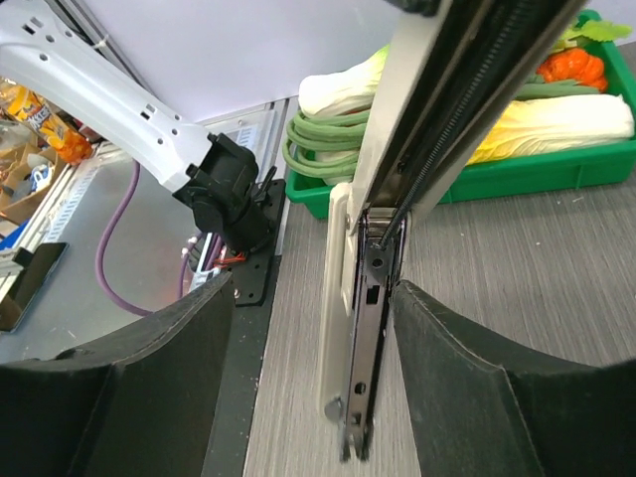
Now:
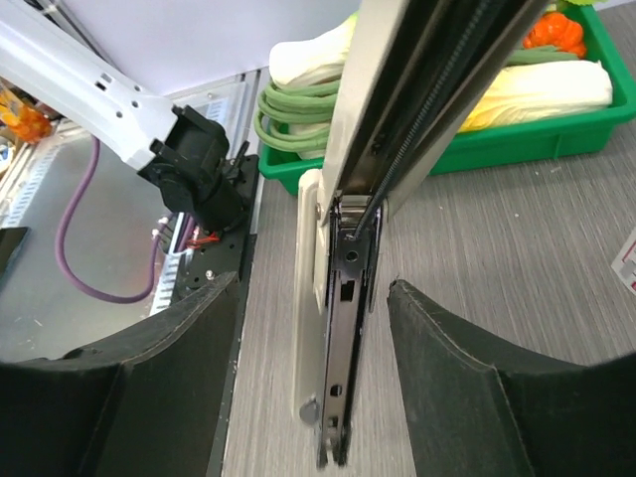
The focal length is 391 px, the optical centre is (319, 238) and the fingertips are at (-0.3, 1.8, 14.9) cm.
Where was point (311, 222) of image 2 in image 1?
[340, 231]
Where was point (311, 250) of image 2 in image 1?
[340, 258]
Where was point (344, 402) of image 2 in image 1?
[367, 400]
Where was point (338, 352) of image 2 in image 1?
[363, 351]
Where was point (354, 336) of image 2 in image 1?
[378, 337]
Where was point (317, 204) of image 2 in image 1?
[347, 215]
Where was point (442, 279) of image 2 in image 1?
[462, 305]
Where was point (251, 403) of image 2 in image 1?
[272, 421]
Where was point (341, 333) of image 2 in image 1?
[366, 334]
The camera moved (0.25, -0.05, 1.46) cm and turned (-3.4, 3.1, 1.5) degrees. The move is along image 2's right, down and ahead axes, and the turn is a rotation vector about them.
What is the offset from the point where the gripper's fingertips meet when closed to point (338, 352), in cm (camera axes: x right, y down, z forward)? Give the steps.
Same point in image 1: (363, 351)
Lens distortion: too large to triangulate
Depth by eye ≈ 14.2 cm
Right of the camera = (x − centre x) × depth / focal length = (338 − 319) × 14.2 / 391 = 0.7 cm
Down from the camera = (y − centre y) × depth / focal length = (352 − 238) × 14.2 / 391 = 4.1 cm
Offset = (right, down, depth) − fingertips = (0.7, 4.1, 14.2) − (-0.3, 1.8, 14.9) = (1.0, 2.3, -0.7) cm
Would the fingertips close on that exact spot? yes
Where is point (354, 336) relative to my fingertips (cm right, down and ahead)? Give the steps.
Same point in image 1: (378, 337)
Lens distortion: too large to triangulate
Depth by eye ≈ 13.9 cm
Right of the camera = (x − centre x) × depth / focal length = (354 − 319) × 13.9 / 391 = 1.2 cm
Down from the camera = (y − centre y) × depth / focal length = (336 − 238) × 13.9 / 391 = 3.5 cm
Offset = (right, down, depth) − fingertips = (1.2, 3.5, 13.9) − (-0.3, 1.8, 14.9) = (1.5, 1.7, -1.0) cm
Would the fingertips close on that exact spot? yes
